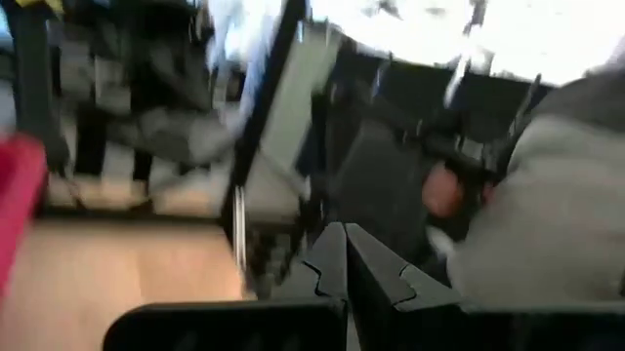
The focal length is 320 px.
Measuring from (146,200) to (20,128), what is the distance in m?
0.258

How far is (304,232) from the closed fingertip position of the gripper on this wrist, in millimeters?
788

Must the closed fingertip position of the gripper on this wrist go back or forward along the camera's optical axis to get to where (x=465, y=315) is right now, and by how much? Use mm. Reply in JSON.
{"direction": "back", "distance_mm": 72}

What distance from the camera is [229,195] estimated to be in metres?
0.718

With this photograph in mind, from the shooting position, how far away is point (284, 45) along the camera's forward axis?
621 millimetres

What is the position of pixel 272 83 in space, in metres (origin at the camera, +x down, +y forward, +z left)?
(-0.194, 0.644, 0.085)

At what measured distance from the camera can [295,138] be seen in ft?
12.895

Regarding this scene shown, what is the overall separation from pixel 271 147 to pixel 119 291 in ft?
11.862

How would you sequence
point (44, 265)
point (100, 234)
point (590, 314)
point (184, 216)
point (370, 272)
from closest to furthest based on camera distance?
point (590, 314)
point (370, 272)
point (44, 265)
point (100, 234)
point (184, 216)

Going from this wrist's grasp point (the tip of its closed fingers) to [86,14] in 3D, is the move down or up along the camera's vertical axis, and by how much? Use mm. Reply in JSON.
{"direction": "up", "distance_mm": 201}

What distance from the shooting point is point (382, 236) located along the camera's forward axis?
1.638 meters

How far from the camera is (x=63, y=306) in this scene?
427 mm

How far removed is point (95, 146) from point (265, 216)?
20.37 inches

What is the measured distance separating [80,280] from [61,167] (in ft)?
0.708

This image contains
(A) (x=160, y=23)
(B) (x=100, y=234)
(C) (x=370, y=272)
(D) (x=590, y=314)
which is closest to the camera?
(D) (x=590, y=314)

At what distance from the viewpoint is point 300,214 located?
2.888ft

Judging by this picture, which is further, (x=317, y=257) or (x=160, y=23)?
(x=160, y=23)

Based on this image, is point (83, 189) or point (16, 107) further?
point (83, 189)

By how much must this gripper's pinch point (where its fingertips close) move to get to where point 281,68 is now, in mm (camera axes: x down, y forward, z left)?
(-241, 527, 77)

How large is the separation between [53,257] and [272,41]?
52.9 centimetres

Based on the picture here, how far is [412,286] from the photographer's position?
64 mm

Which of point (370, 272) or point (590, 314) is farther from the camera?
point (370, 272)

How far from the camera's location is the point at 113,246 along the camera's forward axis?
0.565 metres

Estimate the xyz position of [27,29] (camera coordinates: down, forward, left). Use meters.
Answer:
(-0.230, 0.484, 0.443)

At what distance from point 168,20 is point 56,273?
0.414 meters

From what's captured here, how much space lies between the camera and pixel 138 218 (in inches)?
25.74

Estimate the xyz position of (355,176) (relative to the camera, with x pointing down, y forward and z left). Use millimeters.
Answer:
(-9, 1608, -208)
